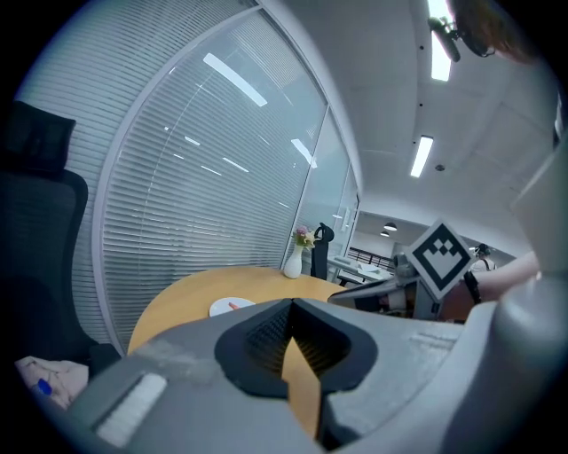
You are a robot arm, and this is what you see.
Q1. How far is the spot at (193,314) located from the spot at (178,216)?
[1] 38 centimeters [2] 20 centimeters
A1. [1]

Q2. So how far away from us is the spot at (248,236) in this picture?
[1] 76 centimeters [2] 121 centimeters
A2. [1]

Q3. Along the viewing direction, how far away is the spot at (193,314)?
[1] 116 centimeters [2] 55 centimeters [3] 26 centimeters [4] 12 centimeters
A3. [3]

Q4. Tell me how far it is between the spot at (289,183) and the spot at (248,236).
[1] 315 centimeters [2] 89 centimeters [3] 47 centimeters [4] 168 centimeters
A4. [3]

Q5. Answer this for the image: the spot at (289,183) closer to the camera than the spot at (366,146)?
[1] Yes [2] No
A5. [1]

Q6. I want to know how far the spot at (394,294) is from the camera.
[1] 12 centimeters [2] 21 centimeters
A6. [1]

